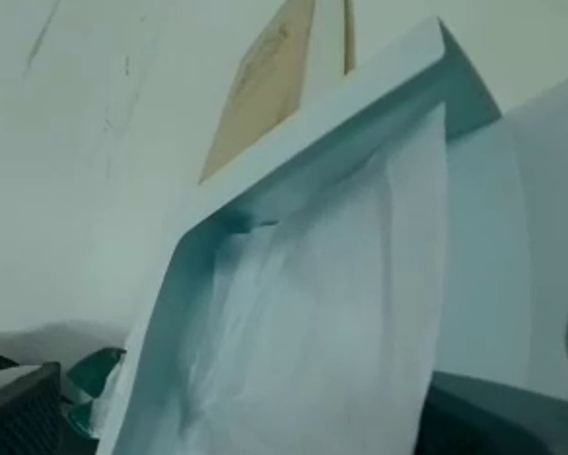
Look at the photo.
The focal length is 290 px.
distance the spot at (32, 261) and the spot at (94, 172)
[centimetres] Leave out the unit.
20
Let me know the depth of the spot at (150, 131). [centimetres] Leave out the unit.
38
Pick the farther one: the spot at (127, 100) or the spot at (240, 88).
spot at (127, 100)
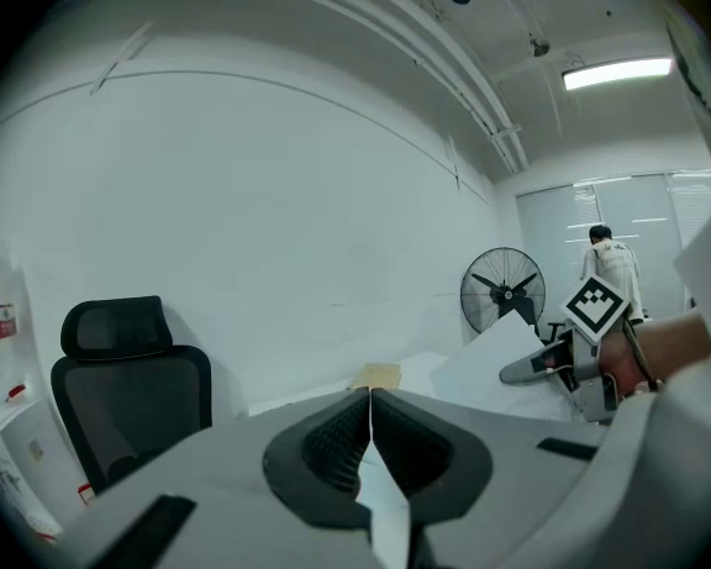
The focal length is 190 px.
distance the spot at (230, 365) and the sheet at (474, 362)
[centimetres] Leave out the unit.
71
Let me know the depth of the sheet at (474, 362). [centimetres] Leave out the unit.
26
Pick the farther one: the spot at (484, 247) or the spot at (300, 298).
spot at (484, 247)
